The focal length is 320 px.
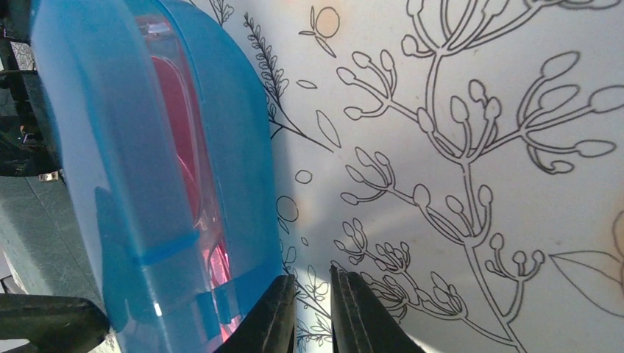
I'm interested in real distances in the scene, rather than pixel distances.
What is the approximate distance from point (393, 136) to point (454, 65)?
2.0 cm

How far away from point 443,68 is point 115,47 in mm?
69

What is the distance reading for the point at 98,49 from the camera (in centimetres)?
6.5

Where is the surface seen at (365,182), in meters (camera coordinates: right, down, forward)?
(0.014, 0.001, 0.083)

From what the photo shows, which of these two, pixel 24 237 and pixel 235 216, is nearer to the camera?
pixel 235 216

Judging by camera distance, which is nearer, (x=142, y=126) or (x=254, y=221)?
(x=142, y=126)

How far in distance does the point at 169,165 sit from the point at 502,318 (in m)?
0.086

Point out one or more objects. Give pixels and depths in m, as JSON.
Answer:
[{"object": "pink-red sunglasses", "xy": [180, 109], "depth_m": 0.075}]

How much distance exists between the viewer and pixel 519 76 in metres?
0.058

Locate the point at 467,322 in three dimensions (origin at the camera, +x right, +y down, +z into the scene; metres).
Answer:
(0.038, 0.036, 0.078)

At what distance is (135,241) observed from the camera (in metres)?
0.075

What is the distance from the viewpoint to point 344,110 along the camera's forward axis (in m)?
0.080

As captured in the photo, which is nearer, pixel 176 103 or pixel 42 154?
pixel 176 103

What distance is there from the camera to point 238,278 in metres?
0.093

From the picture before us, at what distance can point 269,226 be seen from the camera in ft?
0.330

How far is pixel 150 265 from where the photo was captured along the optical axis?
0.253ft

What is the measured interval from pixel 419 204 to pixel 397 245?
1.3 centimetres

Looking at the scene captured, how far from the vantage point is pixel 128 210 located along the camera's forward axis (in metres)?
0.072
